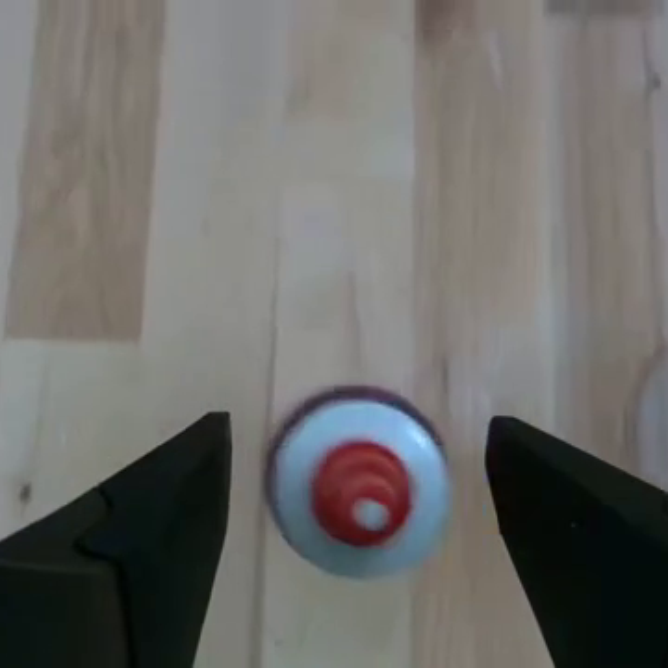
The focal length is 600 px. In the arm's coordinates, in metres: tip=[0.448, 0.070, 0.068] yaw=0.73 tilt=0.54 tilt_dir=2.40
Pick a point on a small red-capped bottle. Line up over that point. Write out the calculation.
Small red-capped bottle: at (357, 488)
Where the gripper would land: (364, 439)
Offset right in the image ≈ -0.002 m
Offset up in the image ≈ -0.007 m
Image right, in the arm's axes = (cos(yaw), sin(yaw)) = (cos(0.73), sin(0.73)) = (0.745, 0.667)
Image up, in the arm's axes = (-sin(yaw), cos(yaw)) = (-0.667, 0.745)
Move = offset right · image right + offset up · image up = -0.002 · (0.745, 0.667) + (-0.007) · (-0.667, 0.745) = (0.003, -0.007) m
Target = tip + move = (0.448, 0.070) + (0.003, -0.007) = (0.451, 0.063) m
Distance to move = √(0.003² + (-0.007)²) = 0.008 m
Lined up before moving (within 0.02 m)? 0.008 < 0.02, so yes
